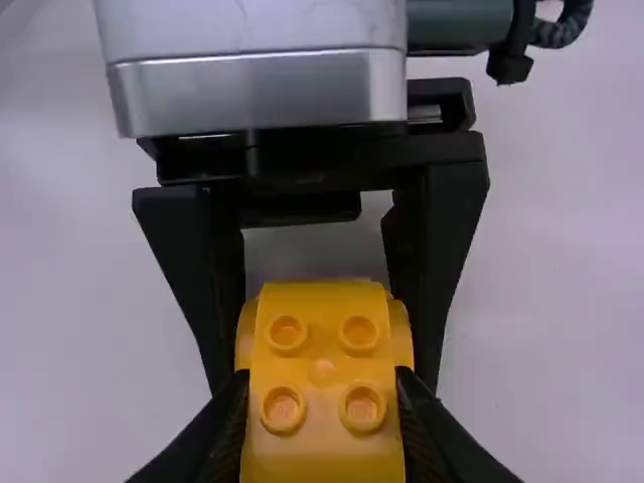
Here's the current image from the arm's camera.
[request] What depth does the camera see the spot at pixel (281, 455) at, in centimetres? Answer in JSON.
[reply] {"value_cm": 8.4}
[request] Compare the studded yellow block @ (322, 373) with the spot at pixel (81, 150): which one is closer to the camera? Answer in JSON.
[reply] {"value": "studded yellow block @ (322, 373)"}
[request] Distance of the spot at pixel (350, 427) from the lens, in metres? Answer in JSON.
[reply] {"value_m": 0.084}
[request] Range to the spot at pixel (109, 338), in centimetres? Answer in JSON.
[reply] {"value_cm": 15.7}
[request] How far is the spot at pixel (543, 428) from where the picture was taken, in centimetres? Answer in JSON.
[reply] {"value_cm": 13.5}
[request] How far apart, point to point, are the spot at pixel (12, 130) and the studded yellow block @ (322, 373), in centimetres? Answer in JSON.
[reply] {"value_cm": 25.8}
